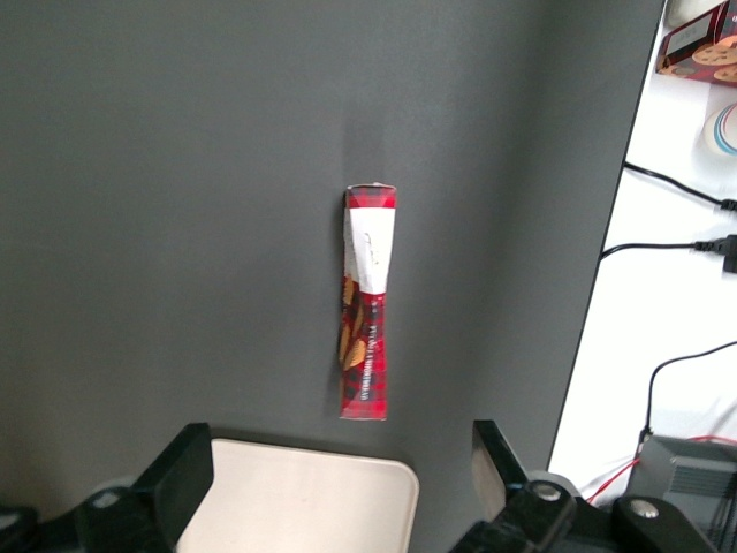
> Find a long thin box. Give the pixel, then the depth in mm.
(365, 312), 391 millimetres
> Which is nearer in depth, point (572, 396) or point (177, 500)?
Point (177, 500)
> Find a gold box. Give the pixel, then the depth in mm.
I don't see any gold box in this image.
